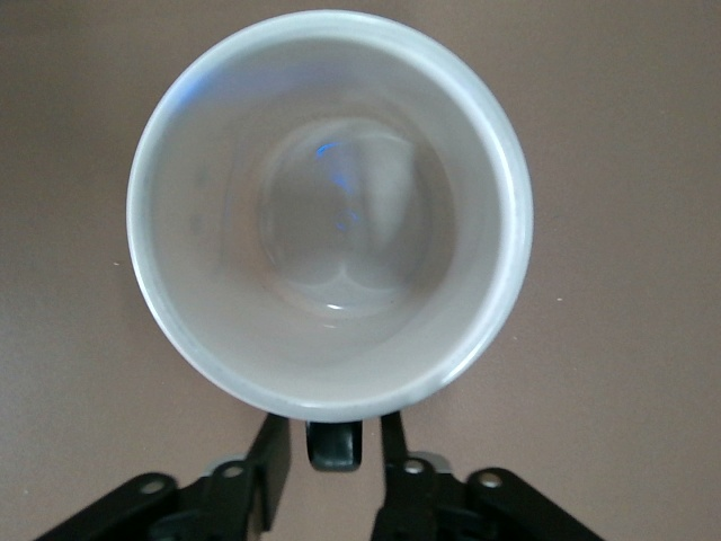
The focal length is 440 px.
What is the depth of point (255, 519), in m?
0.11
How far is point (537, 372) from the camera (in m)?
0.20
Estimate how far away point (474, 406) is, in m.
0.20
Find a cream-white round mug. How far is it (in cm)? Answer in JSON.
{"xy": [331, 207], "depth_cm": 18.5}
